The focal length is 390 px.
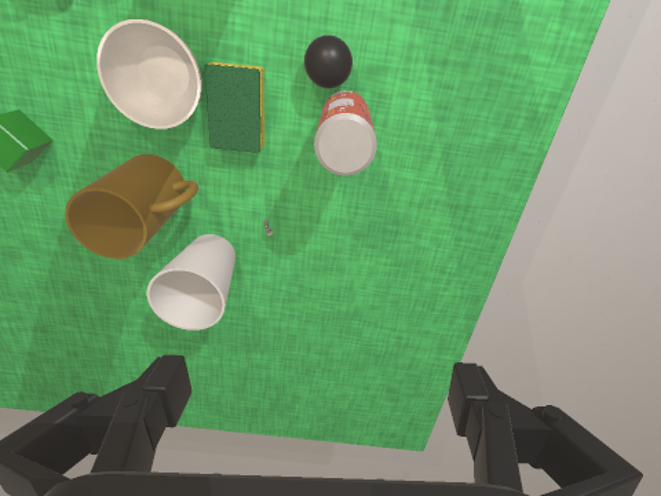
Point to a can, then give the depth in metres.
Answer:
(344, 134), 0.324 metres

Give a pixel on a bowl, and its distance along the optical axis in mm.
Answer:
(149, 73), 429 mm

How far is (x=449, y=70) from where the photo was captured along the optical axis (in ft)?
1.38

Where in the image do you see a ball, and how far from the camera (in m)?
[328,61], 0.375 m

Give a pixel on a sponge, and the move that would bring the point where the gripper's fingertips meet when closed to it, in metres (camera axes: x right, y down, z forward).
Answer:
(236, 106), offset (-0.095, -0.193, 0.286)

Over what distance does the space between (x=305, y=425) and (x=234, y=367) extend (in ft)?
0.59

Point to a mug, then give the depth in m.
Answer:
(114, 218), 0.464 m

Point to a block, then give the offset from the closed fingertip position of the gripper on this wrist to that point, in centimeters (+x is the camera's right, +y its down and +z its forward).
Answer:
(11, 139), offset (-33.5, -15.9, 29.7)

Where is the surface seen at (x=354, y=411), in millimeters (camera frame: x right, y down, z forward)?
(43, 288, 693)

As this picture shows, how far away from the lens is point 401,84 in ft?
1.40

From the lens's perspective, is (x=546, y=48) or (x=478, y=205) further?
(x=478, y=205)

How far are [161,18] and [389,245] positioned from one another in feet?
1.19

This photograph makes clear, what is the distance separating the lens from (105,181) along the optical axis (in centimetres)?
39.6

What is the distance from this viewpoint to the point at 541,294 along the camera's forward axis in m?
1.30

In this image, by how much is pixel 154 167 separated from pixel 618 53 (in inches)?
43.27

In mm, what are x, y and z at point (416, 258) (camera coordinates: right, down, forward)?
(118, 15, 535)

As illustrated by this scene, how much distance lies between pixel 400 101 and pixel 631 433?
1.95m

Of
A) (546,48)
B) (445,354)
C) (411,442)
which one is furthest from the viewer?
(411,442)

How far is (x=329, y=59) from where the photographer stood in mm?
375

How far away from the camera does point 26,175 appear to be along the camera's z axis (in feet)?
1.63

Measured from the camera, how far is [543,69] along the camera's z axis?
415mm

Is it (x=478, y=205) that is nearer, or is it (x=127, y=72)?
(x=127, y=72)

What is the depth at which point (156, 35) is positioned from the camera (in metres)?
0.40
